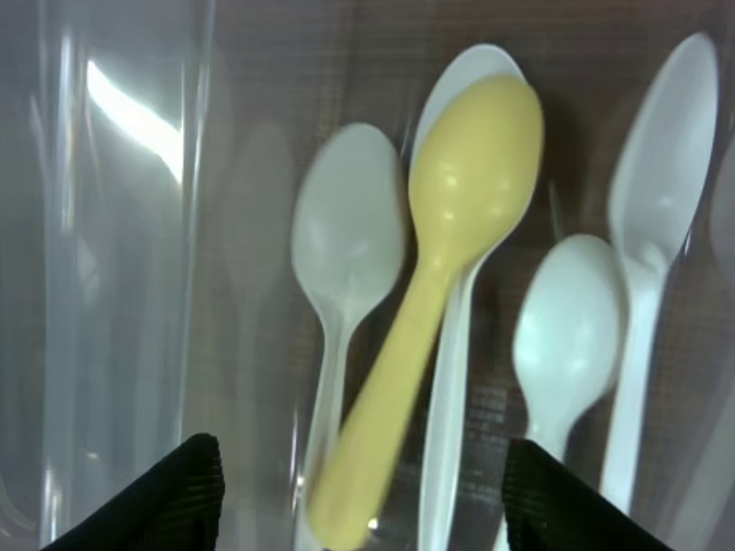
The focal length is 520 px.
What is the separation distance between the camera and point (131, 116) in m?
0.202

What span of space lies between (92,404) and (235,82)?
147 millimetres

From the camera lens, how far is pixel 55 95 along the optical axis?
0.213 m

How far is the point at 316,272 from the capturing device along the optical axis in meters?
0.181

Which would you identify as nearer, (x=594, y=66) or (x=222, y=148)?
(x=594, y=66)

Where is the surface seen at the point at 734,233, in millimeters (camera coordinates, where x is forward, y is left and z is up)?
(147, -103, 12)

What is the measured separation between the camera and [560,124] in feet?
0.515

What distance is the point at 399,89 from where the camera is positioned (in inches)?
6.71

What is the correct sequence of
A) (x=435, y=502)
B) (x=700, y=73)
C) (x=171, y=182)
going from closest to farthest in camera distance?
(x=700, y=73), (x=435, y=502), (x=171, y=182)

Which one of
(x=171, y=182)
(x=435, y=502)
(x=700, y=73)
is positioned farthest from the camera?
(x=171, y=182)

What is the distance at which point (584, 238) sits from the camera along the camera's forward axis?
154mm

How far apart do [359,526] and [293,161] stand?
127mm

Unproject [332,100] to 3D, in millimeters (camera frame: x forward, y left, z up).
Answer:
(178, 12, 60)

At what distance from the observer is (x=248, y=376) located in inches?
7.75

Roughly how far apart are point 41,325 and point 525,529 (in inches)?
8.72

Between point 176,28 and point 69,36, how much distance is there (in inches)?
2.02

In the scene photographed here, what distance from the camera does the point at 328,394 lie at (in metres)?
0.186

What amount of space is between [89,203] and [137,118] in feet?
0.137

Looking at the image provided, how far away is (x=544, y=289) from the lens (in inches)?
6.02

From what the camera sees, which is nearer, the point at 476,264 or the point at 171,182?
the point at 476,264

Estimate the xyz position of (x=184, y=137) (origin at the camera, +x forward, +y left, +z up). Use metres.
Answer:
(0.196, 0.070, 0.052)

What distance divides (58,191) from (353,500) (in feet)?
0.565
